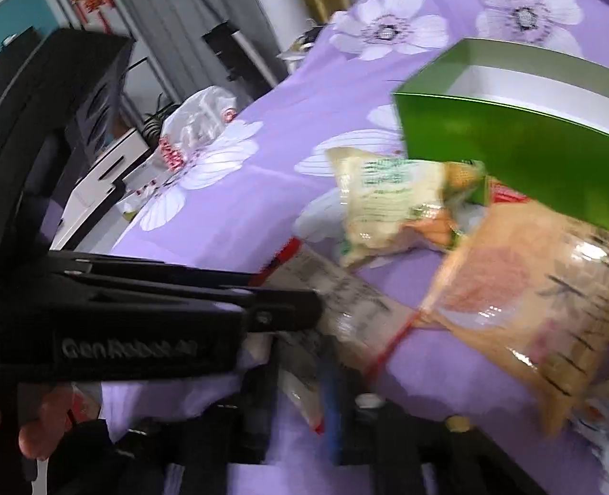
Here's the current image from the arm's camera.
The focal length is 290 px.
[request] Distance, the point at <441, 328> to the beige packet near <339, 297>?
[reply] About 5.1 centimetres apart.
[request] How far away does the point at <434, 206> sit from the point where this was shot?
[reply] Close to 12.6 centimetres.
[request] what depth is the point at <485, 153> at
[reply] I'd say 13.2 centimetres.
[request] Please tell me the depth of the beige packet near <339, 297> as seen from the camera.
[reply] The depth is 13.9 centimetres.
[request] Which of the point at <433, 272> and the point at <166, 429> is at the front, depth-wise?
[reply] The point at <166, 429> is closest.
